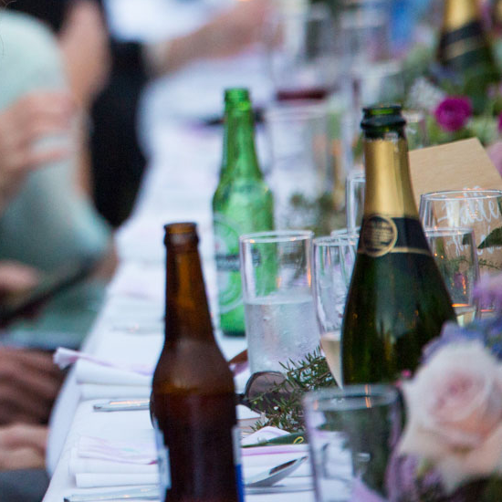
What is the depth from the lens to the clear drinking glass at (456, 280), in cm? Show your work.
Edges: (438, 227), (471, 322)
Physical span across the view ≈ 6.8 cm
Span in the image = √((471 − 438)² + (322 − 227)²) = 101 px
Focal length ≈ 5220 px
Distance = focal length × physical span ÷ span in the image = 5220 × 6.8 ÷ 101 = 351.4 cm
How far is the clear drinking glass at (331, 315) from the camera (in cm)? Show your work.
Edges: (356, 232), (338, 384)
Physical span across the view ≈ 10.6 cm
Span in the image = √((356 − 338)² + (384 − 232)²) = 153 px
Distance = focal length × physical span ÷ span in the image = 5220 × 10.6 ÷ 153 = 361.6 cm
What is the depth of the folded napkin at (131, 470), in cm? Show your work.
Edges: (52, 472), (311, 472)
Physical span across the view ≈ 17.9 cm
Span in the image = 311 − 52 = 259 px
Distance = focal length × physical span ÷ span in the image = 5220 × 17.9 ÷ 259 = 360.8 cm
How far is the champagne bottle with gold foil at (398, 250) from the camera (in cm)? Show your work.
Edges: (398, 106), (398, 380)
Physical span across the view ≈ 18.4 cm
Span in the image = 380 − 106 = 274 px
Distance = focal length × physical span ÷ span in the image = 5220 × 18.4 ÷ 274 = 350.5 cm
